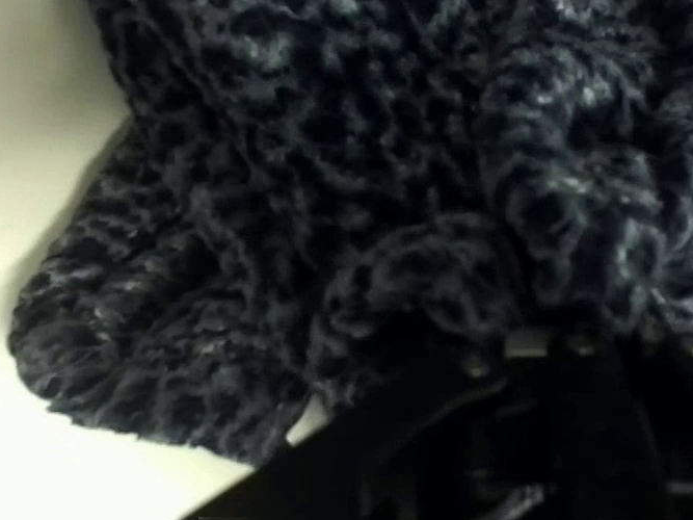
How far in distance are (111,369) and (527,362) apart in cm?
15.8

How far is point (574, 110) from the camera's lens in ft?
0.56

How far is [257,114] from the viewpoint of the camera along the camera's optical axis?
0.20 meters

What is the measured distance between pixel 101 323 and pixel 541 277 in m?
0.15

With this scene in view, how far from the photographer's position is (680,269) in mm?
154

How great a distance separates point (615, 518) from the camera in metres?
0.08

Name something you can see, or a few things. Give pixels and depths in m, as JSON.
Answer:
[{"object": "blanket", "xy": [404, 51], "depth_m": 0.200}]

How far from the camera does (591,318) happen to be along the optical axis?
13.6 centimetres

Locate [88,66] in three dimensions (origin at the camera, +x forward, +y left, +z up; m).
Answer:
(0.274, 0.088, 0.067)

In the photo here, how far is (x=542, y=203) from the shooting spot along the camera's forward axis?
14.9 cm

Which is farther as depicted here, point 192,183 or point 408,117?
point 192,183

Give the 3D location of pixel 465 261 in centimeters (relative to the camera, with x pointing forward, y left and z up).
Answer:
(15.8, -2.5, 0.0)

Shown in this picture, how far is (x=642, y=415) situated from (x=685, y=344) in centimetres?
2.8

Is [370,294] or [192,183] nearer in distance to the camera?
[370,294]

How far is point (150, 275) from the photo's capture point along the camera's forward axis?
0.26m

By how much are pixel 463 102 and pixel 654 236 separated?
69 mm

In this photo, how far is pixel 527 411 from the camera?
12.0 cm

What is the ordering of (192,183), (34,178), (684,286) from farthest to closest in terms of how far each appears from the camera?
(34,178) → (192,183) → (684,286)
